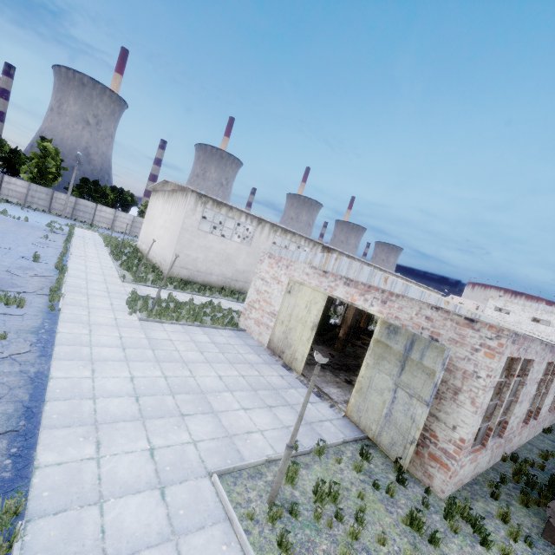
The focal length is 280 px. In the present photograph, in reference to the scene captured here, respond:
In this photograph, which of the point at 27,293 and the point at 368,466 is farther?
the point at 27,293

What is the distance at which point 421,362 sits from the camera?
330 inches

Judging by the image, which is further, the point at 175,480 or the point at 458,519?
the point at 458,519

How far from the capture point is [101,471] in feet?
17.3

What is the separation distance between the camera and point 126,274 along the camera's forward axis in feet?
69.2

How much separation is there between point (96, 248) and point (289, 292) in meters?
23.2

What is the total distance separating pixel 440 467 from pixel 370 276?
6.15 meters

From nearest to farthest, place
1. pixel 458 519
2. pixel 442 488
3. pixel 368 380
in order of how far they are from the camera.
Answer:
pixel 458 519, pixel 442 488, pixel 368 380

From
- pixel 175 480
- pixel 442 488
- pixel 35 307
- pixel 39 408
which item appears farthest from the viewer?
pixel 35 307

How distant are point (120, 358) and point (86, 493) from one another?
5.07 m

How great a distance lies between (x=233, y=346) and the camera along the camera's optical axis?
13750 millimetres

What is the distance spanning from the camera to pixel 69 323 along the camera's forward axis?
34.9ft

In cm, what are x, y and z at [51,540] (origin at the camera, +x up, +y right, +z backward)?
(-381, -327, -402)

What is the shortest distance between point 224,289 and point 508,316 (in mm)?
64209

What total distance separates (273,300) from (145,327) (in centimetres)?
645

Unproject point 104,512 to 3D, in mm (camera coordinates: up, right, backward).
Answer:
(-3898, -2864, -4594)

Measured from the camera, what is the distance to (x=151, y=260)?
1145 inches

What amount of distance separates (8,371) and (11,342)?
1661mm

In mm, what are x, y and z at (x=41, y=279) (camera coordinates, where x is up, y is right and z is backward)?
(-111, -12095, -14203)

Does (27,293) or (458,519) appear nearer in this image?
(458,519)

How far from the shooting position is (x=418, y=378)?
27.3 ft

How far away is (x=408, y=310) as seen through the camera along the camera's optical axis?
943 cm

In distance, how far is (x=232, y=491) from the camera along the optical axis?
5770 millimetres
